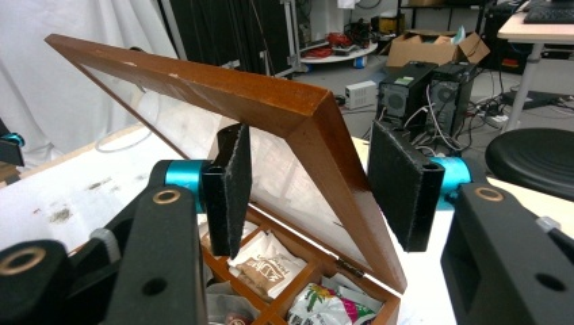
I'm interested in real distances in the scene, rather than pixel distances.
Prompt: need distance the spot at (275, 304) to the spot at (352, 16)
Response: Roughly 11.1ft

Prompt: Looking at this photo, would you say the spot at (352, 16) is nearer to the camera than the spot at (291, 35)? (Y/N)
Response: N

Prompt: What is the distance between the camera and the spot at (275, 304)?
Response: Roughly 0.7ft

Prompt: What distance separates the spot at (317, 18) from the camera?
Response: Roughly 9.7ft

